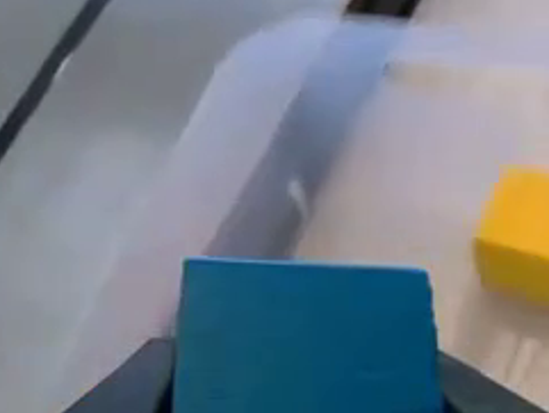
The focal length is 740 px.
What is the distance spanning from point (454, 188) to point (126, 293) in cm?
12.1

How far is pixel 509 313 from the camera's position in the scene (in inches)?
9.26

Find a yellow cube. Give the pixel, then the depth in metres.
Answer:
(543, 233), 0.212 metres

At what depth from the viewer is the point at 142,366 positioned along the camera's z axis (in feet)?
0.307

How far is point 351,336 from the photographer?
0.083 m

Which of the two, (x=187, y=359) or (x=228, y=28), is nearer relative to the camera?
(x=187, y=359)

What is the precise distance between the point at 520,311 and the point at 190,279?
17.4 cm

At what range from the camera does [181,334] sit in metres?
0.081

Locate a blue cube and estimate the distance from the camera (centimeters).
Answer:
[308, 384], 7.9 centimeters

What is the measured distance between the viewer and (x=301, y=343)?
82mm

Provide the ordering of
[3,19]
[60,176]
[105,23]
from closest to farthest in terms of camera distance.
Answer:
[60,176] → [105,23] → [3,19]

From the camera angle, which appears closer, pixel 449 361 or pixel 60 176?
pixel 449 361

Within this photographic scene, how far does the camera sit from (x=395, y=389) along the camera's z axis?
0.081 meters

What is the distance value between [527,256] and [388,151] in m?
0.082

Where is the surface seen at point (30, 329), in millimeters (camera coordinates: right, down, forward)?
(-467, 235, 1358)

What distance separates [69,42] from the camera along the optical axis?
184.9 centimetres

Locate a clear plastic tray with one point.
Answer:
(372, 65)

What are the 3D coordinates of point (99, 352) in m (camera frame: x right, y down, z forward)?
(-0.051, 0.042, 0.209)

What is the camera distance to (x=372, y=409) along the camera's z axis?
0.079 meters

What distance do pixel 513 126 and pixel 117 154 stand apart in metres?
1.337
